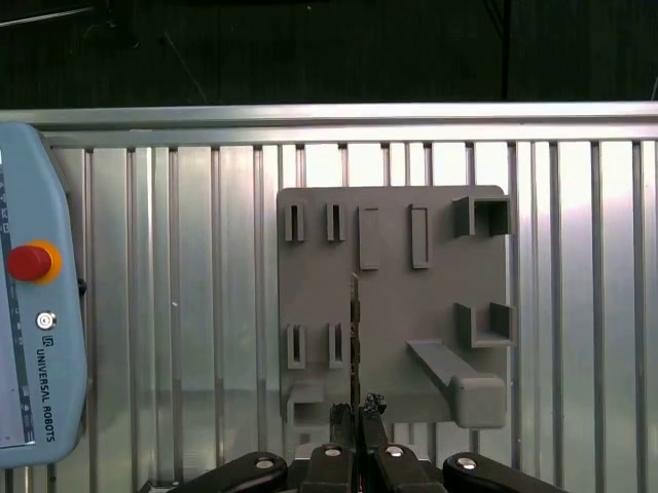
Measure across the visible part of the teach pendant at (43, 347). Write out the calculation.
Real size ≈ 27.5 cm
Edges: (43, 142), (43, 464)
Size in the image = 464 − 142 = 322 px
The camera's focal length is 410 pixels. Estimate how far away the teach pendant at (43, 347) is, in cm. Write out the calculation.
Depth = focal length × real size / size in the image = 410 × 27.5 / 322 = 35.0 cm
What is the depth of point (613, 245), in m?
0.377
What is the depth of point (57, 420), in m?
0.340
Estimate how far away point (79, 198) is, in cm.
37.2
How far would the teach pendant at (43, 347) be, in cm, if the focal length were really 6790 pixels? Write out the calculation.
Depth = focal length × real size / size in the image = 6790 × 27.5 / 322 = 579.9 cm
